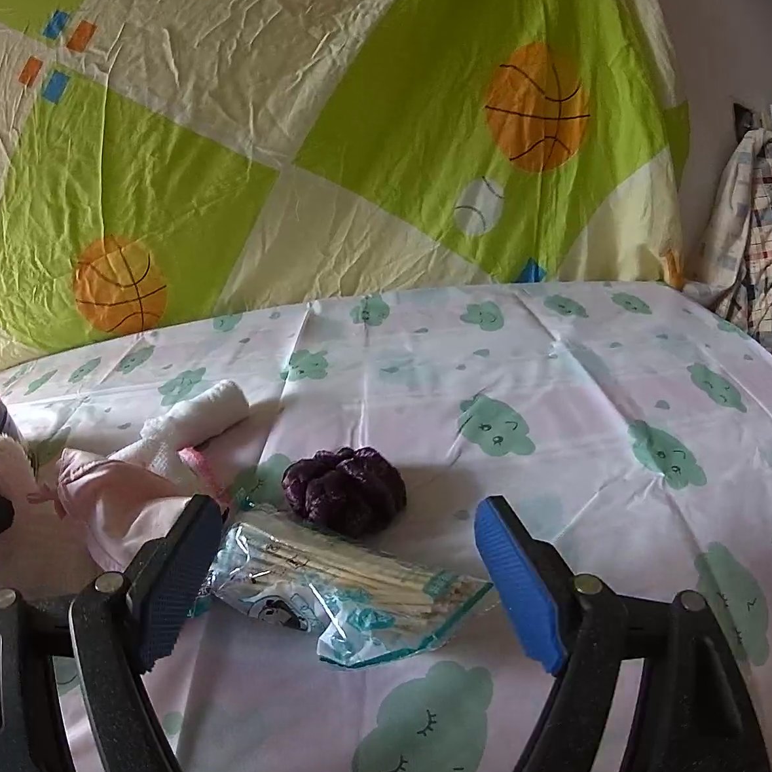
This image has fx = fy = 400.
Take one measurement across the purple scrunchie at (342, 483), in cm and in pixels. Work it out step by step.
Actual span: about 4.7 cm
Edges: (328, 451), (364, 538)
Span in the image = sqrt((364 - 328)^2 + (538 - 451)^2) = 94 px
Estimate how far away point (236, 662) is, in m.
0.136
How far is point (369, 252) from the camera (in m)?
0.448
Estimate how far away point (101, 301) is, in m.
0.454
